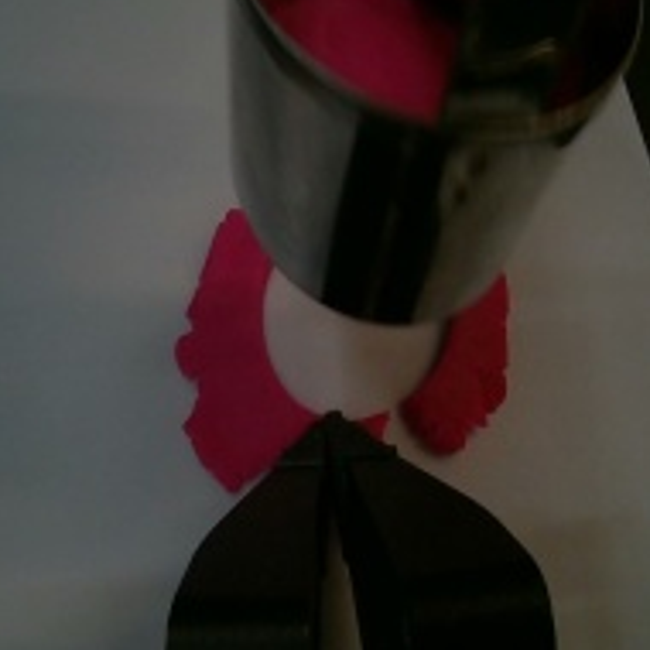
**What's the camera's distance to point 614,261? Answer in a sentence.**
Its depth is about 6.6 in.

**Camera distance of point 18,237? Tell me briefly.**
Estimated at 5.8 in.

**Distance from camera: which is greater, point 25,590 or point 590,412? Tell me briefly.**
Point 590,412, I'd say.

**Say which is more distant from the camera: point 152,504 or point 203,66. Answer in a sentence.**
That's point 203,66.

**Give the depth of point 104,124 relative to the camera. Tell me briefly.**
Roughly 6.3 in from the viewpoint.

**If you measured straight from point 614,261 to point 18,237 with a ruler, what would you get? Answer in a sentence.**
The distance is about 6.9 in.

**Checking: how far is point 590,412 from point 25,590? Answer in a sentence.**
It's about 6.0 in.

